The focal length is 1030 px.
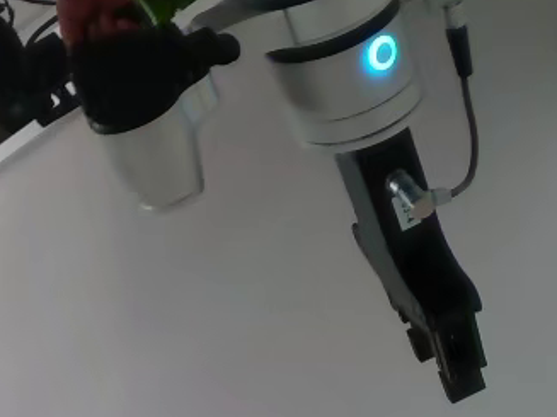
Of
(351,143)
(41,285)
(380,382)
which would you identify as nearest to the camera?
(351,143)

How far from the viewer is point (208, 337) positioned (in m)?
0.996

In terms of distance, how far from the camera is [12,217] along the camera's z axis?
1.354m

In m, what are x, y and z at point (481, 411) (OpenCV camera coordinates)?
(0.152, 0.152, 0.779)

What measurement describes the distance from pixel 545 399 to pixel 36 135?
91.7cm

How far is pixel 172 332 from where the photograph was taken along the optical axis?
103.2cm

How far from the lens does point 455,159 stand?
96.3 centimetres

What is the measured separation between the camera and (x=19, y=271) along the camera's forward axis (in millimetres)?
1259

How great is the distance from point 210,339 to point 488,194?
0.962 feet

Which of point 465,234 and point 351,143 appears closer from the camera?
point 351,143

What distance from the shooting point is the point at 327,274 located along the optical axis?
37.82 inches

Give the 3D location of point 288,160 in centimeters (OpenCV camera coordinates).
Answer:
(1.1, -5.1, 110.6)

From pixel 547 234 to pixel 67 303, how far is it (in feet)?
1.829

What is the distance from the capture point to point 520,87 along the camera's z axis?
0.987m

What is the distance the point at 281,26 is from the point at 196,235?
1.938ft

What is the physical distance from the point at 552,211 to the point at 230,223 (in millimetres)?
355

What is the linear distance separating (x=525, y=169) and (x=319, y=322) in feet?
0.732

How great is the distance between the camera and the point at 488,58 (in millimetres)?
1040

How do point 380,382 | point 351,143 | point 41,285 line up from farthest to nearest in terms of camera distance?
point 41,285
point 380,382
point 351,143

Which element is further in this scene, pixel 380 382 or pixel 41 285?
pixel 41 285

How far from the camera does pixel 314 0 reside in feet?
1.724

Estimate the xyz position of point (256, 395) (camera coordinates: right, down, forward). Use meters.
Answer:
(-0.019, 0.167, 0.914)
